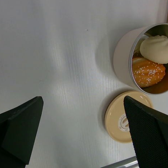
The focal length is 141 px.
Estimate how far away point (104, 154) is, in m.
0.315
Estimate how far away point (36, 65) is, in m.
0.236
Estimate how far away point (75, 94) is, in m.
0.265
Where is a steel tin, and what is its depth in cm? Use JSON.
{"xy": [122, 63], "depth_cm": 23.3}
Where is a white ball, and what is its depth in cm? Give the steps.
Location: (157, 49)
Opposite edges: (153, 61), (162, 35)
Span in the image = √((162 - 153)² + (61 - 35)²) = 28 px
Actual span ≈ 4.7 cm
Depth = focal length · actual span / span in the image = 141 · 4.7 / 28 = 23.7 cm
